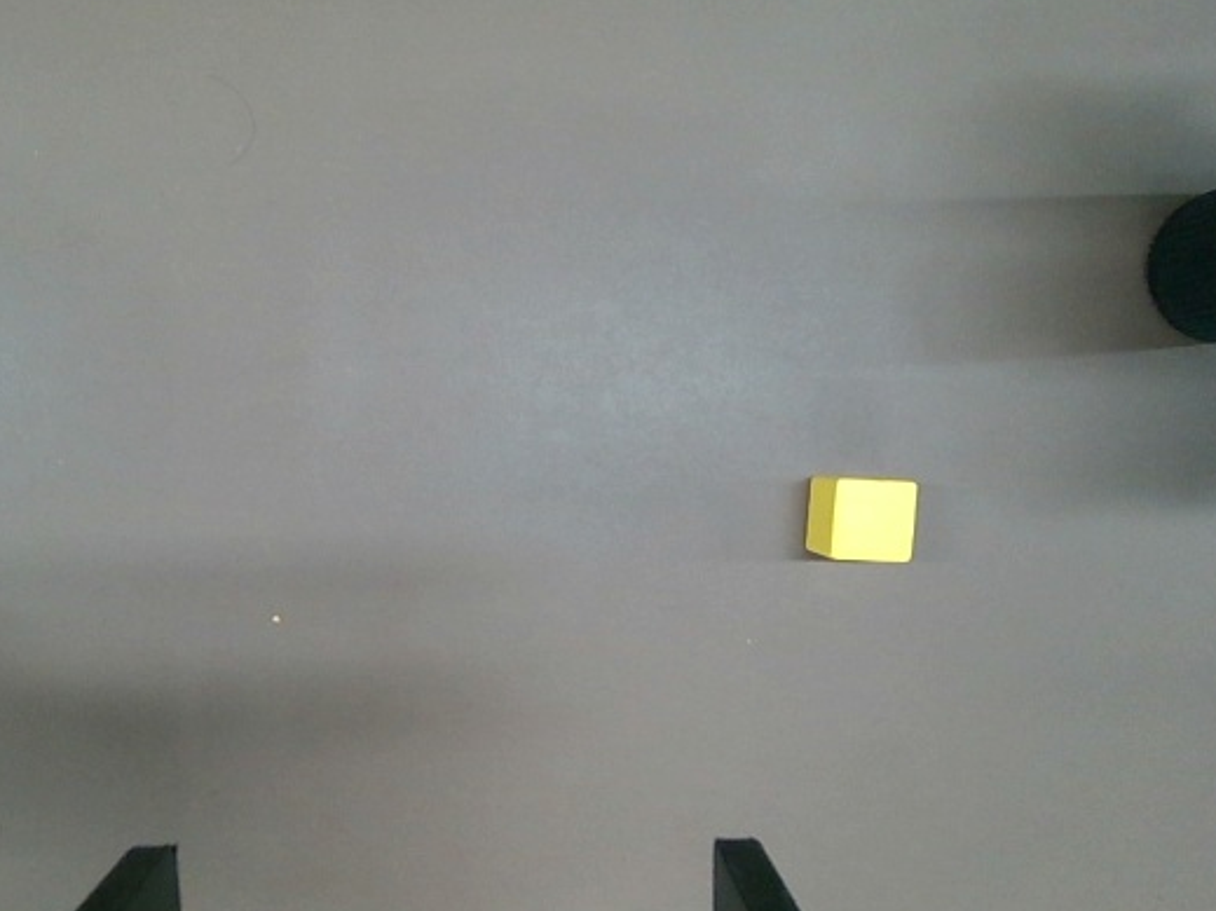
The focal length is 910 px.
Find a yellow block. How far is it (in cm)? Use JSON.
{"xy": [863, 518], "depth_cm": 54.8}
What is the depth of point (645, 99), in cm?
56.7
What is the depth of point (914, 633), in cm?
59.9
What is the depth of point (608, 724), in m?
0.603
